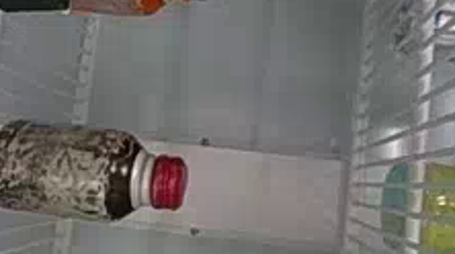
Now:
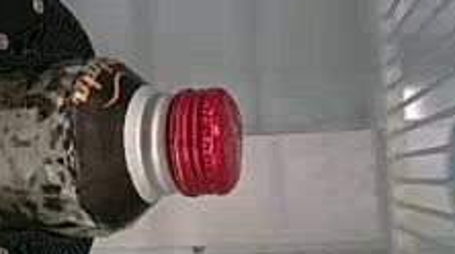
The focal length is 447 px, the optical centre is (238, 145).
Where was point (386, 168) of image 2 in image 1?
[347, 192]
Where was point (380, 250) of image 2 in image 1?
[332, 252]
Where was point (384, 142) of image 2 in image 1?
[349, 172]
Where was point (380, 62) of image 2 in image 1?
[356, 112]
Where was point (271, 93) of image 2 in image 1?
[270, 121]
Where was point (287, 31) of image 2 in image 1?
[290, 76]
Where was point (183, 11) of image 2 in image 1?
[212, 46]
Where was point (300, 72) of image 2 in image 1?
[294, 109]
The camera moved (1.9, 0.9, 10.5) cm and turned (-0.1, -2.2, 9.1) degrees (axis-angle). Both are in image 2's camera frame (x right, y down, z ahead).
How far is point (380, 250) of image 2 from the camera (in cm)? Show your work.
In image 1: (332, 252)
Lens distortion: small
Corrected for the turn = (332, 252) rotated by (0.1, 2.2, -9.1) degrees = (366, 234)
Parallax in y = 234 - 250 = -16 px
Pixels from centre = 234 - 145 = 89 px
Depth = (focal length · move down - pixels from centre · move ahead) / parallax = (447 · 0.9 - 89 · 10.5) / (-16) = (402.3 - 934.5) / (-16) = -532.2 / (-16) = 33.3 cm
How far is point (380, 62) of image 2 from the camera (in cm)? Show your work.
In image 1: (356, 112)
Lens distortion: small
Corrected for the turn = (356, 112) rotated by (0.1, 2.2, -9.1) degrees = (368, 91)
Parallax in y = 91 - 62 = 29 px
Pixels from centre = 91 - 145 = -54 px
Depth = (focal length · move down - pixels from centre · move ahead) / parallax = (447 · 0.9 - (-54) · 10.5) / 29 = (402.3 - (-567)) / 29 = 969.3 / 29 = 33.4 cm
